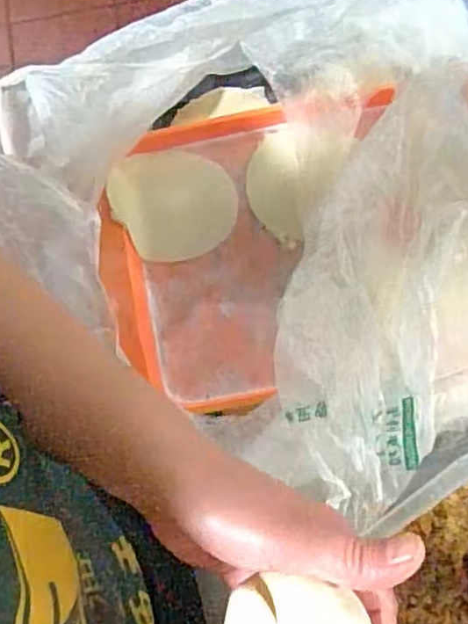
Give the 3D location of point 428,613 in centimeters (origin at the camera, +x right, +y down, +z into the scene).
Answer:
(13.2, 20.5, 43.2)

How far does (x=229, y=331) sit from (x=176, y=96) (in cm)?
22.8

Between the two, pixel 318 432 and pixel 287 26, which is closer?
pixel 318 432

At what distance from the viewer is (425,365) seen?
1.525 feet

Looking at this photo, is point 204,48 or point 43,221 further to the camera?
point 204,48

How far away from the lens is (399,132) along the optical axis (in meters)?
0.57

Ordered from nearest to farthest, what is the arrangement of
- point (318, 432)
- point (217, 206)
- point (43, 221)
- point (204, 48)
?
point (318, 432)
point (43, 221)
point (204, 48)
point (217, 206)

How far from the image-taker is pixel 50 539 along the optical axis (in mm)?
261

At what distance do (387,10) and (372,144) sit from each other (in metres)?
0.13

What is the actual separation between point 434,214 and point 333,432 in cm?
21.8

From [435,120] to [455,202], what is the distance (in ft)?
0.29

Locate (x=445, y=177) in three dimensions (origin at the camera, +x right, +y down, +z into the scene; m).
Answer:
(0.177, -0.112, 0.539)

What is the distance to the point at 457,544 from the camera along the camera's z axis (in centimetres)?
42.5

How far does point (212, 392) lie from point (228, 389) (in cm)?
1.5

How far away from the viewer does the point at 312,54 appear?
1.926 ft

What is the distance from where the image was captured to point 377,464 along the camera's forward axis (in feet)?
1.42

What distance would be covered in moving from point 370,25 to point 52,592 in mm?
571

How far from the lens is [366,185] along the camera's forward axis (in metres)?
0.56

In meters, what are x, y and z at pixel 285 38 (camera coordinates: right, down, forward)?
(0.046, -0.243, 0.569)

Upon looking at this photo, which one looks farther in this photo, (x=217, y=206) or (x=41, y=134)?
(x=217, y=206)

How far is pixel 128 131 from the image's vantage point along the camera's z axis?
0.61 metres

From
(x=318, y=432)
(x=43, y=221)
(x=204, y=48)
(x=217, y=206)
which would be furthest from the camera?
(x=217, y=206)

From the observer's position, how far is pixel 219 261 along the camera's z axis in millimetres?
601
